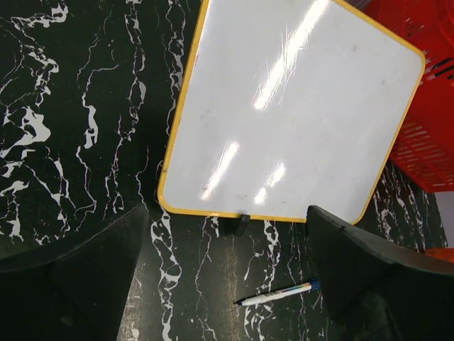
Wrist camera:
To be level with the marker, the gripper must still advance 26 millimetres.
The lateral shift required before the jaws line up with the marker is 41 millimetres to the right.
